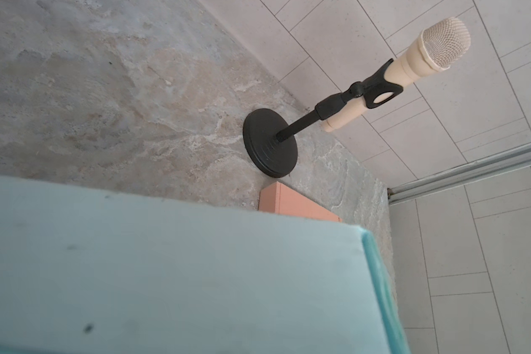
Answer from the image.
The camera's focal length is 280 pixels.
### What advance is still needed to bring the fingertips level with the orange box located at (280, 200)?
269 mm from the fingertips.

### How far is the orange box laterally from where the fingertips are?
Roughly 3 mm to the right for the orange box.

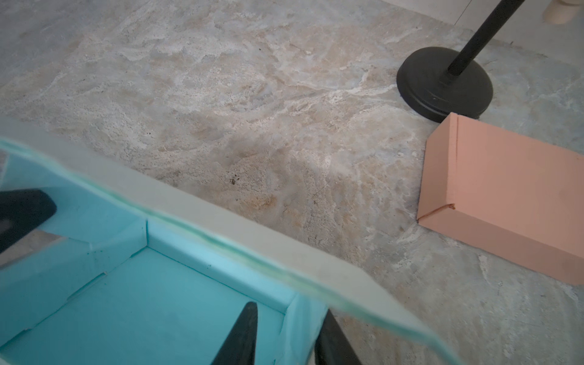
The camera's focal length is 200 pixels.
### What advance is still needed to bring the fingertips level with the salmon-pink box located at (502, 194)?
94 mm from the fingertips.

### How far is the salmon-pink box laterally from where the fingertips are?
Roughly 192 mm to the right for the salmon-pink box.

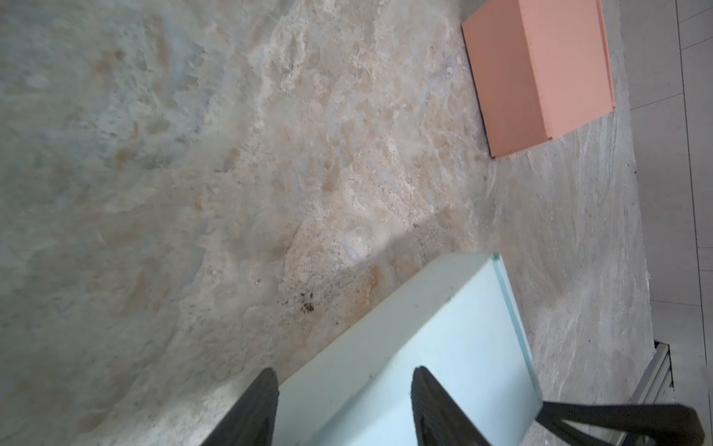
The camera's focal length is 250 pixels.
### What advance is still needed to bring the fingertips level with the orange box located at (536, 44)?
144 mm from the fingertips.

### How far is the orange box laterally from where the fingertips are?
Roughly 134 mm to the right for the orange box.

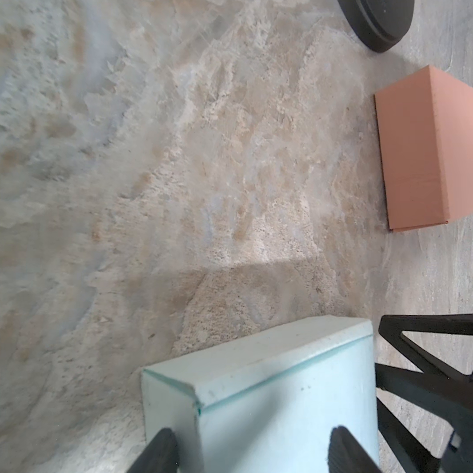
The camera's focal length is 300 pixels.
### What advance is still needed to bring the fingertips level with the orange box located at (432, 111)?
168 mm from the fingertips.

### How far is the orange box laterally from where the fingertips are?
Roughly 127 mm to the right for the orange box.

